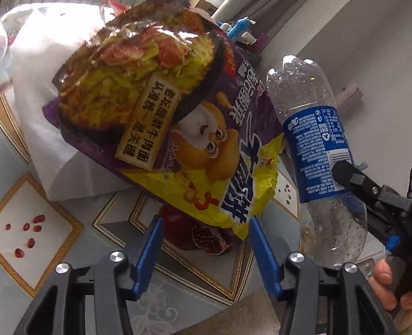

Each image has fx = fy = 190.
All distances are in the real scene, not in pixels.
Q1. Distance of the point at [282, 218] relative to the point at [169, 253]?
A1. 15.0 cm

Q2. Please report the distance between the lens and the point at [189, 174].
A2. 13.5 cm

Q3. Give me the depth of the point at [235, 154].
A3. 16.0 cm

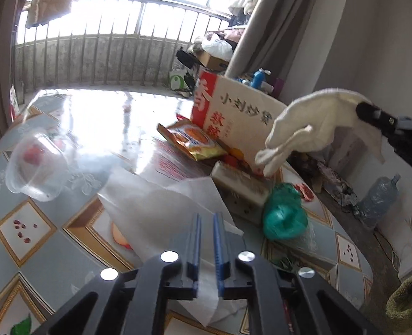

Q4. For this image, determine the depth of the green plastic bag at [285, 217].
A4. 19.9 cm

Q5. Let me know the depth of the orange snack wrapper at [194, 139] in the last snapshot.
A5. 28.8 cm

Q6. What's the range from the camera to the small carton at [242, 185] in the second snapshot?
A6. 23.3 cm

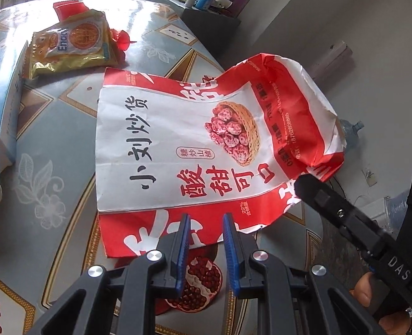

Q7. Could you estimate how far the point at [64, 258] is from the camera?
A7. 8.3 cm

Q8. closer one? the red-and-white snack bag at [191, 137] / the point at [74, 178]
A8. the point at [74, 178]

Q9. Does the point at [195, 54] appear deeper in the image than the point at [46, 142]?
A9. yes

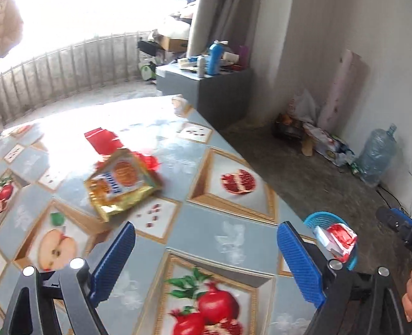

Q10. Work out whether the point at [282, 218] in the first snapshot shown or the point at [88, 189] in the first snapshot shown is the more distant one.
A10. the point at [282, 218] in the first snapshot shown

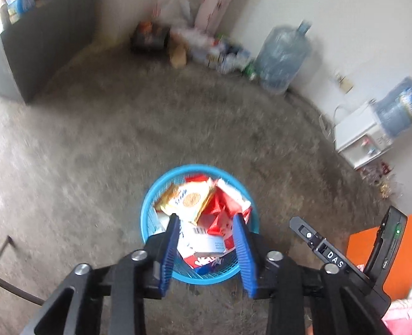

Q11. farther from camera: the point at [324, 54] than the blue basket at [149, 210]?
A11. yes

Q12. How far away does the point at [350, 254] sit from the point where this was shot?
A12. 74.2 cm

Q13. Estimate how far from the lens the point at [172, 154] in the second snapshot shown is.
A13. 30.9 cm

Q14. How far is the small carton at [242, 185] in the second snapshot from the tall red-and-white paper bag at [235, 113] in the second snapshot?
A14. 11.6 cm

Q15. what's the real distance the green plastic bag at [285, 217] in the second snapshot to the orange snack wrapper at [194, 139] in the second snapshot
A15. 16.8 cm

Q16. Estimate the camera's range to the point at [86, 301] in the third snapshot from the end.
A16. 4.5 cm

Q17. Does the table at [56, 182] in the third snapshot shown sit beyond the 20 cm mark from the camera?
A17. no

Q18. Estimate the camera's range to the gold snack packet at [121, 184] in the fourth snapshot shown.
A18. 24.7 cm

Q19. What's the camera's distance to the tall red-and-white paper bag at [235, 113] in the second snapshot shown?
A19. 28.4 cm

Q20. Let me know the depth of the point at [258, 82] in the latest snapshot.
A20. 102.1 cm

